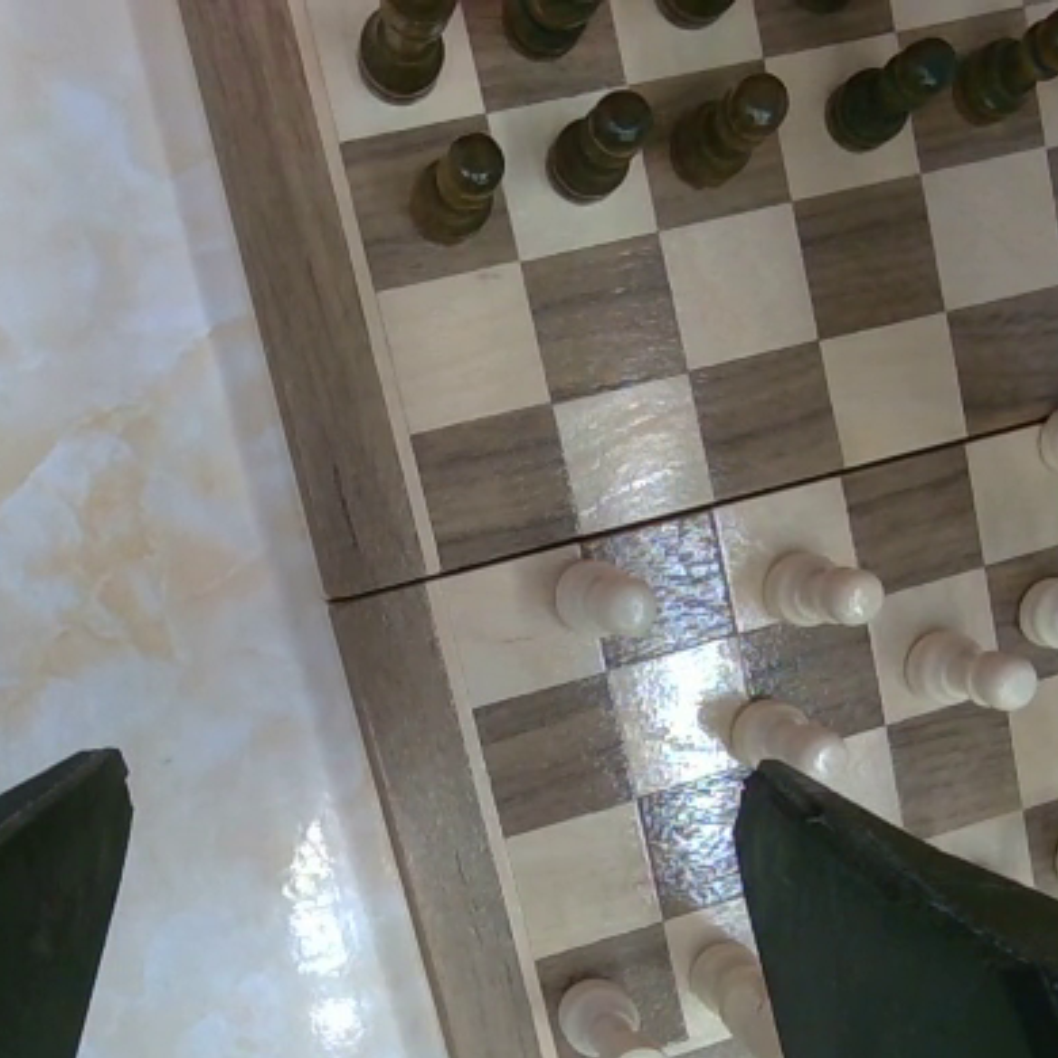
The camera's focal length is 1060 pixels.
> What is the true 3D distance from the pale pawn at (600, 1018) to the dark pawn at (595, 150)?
~17.6 cm
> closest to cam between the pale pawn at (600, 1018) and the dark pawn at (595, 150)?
the dark pawn
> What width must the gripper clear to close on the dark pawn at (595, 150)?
~1.3 cm
